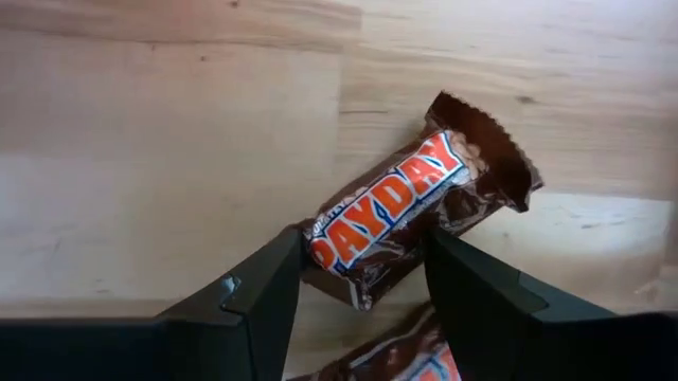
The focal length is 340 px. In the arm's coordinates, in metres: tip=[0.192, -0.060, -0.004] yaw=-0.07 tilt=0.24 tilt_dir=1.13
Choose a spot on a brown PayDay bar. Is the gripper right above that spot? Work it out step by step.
Brown PayDay bar: at (397, 206)
Going straight down, the gripper lands at: (371, 246)
Offset right in the picture ~ 0.005 m
Offset up in the picture ~ 0.014 m
Picture right, in the arm's axes = (cos(yaw), sin(yaw)) = (cos(-0.07), sin(-0.07)) = (0.998, -0.070)
Picture up, in the arm's axes = (-sin(yaw), cos(yaw)) = (0.070, 0.998)
Move = offset right * picture right + offset up * picture up = 0.005 * (0.998, -0.070) + 0.014 * (0.070, 0.998) = (0.006, 0.014) m
New position = tip + move = (0.192, -0.060) + (0.006, 0.014) = (0.198, -0.046) m
Distance to move = sqrt(0.006**2 + 0.014**2) = 0.015 m
Lined up (within 0.02 m)? 0.015 < 0.02, so yes
